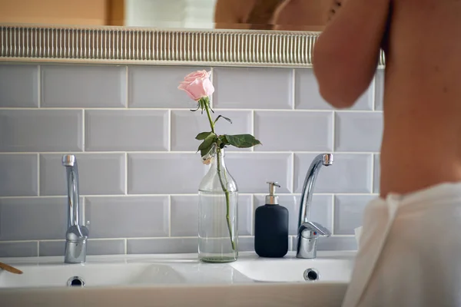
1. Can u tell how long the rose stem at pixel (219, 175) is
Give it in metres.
Best guess, 0.338 m.
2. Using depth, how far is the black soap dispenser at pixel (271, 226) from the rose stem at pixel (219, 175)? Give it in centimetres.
I get 16.6 cm.
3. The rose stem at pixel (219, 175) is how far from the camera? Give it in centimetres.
183.6 cm from the camera.
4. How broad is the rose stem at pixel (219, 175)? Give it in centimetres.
I'd estimate 0.7 cm.
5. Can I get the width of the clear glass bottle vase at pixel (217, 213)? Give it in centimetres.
Just about 8.5 cm.
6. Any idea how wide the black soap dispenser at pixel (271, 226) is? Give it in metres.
Looks like 0.074 m.
